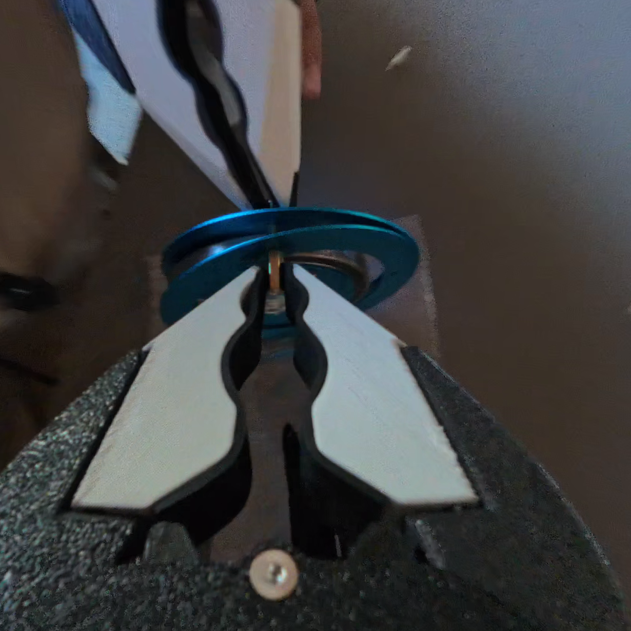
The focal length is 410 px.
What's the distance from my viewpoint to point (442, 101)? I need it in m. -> 0.296
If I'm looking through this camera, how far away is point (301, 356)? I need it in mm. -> 108
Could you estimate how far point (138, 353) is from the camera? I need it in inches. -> 3.6
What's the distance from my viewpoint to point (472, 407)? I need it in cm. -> 8.4
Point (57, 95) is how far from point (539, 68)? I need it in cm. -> 34.5
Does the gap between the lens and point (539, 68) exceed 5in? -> Yep.
